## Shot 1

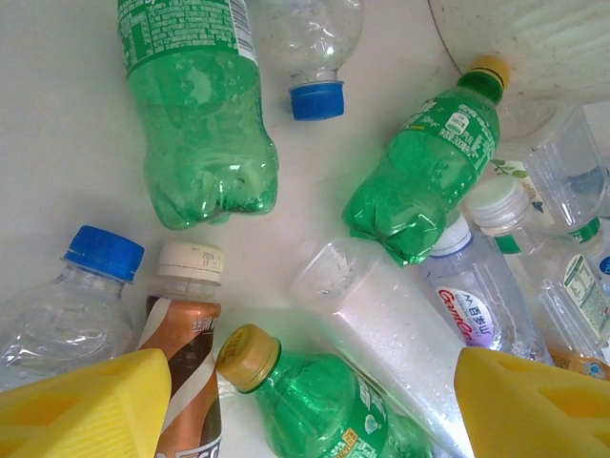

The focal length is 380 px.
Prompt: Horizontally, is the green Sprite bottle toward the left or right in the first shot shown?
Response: right

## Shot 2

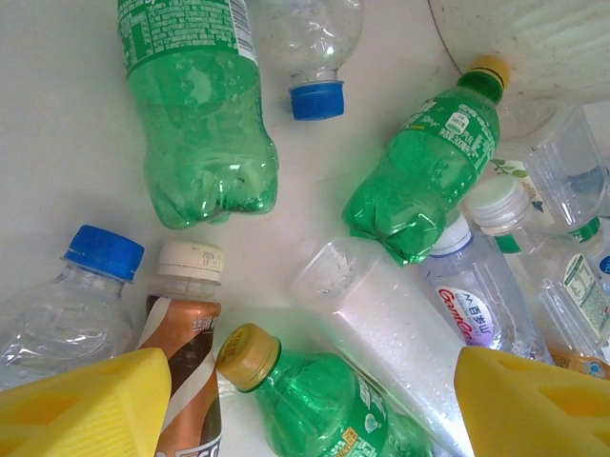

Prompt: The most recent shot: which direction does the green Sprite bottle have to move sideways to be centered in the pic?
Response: left

